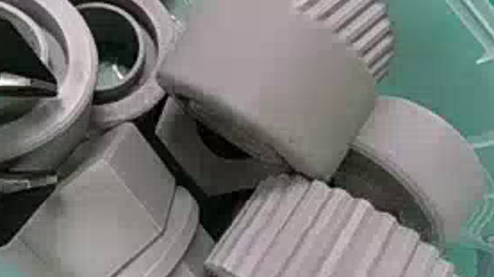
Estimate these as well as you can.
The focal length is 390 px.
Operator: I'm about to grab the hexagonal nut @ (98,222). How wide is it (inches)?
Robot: 3.0 inches
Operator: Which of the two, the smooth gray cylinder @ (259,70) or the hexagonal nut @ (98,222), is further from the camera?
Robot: the hexagonal nut
